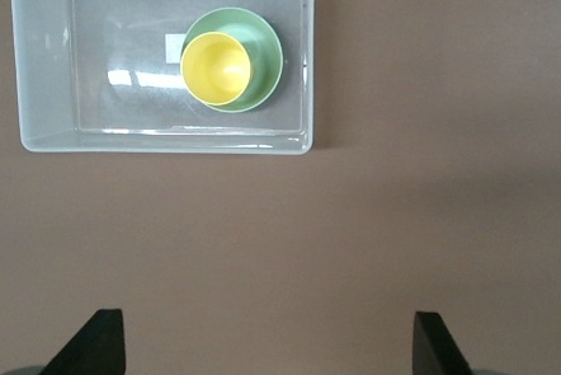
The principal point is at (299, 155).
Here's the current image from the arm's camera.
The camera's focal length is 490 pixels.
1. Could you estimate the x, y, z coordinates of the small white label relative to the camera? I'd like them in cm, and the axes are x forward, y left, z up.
(61.0, 15.7, 14.5)
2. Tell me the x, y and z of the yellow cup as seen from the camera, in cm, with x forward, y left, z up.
(54.3, 9.3, 10.0)
